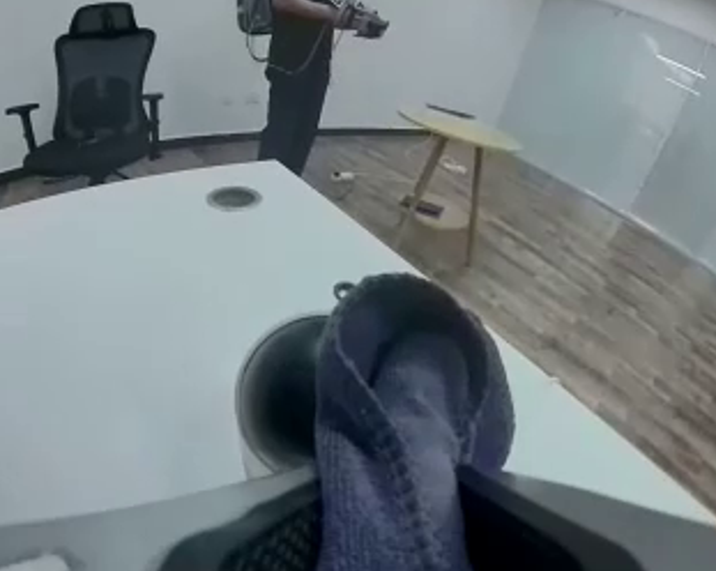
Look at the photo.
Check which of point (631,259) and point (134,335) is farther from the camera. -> Point (631,259)
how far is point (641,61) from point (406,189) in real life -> Approximately 3.21 m
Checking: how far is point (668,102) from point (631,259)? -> Approximately 2.05 m
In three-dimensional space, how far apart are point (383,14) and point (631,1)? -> Approximately 2.83 m
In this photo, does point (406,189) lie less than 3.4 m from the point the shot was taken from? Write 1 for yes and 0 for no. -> 1
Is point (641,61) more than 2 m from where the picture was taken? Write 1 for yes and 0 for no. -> 1
